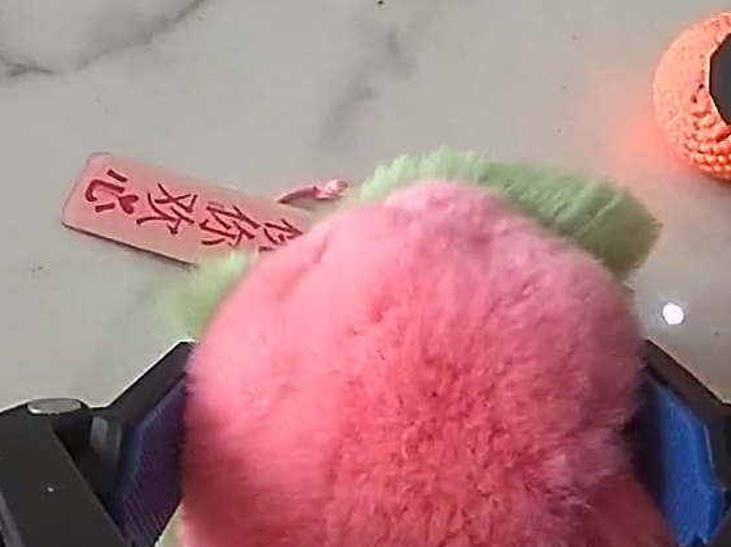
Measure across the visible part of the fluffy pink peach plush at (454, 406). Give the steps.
True span ≈ 5.8 cm
Edge pixels: (187, 406), (636, 406)
Span in the image = 636 - 187 = 449 px
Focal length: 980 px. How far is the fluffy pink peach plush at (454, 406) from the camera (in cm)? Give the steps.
Depth = focal length · true span / span in the image = 980 · 5.8 / 449 = 12.7 cm
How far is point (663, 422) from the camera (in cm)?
11.8
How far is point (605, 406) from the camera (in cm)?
12.1
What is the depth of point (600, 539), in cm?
11.6
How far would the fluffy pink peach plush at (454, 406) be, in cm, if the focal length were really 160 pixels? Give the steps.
Depth = focal length · true span / span in the image = 160 · 5.8 / 449 = 2.1 cm
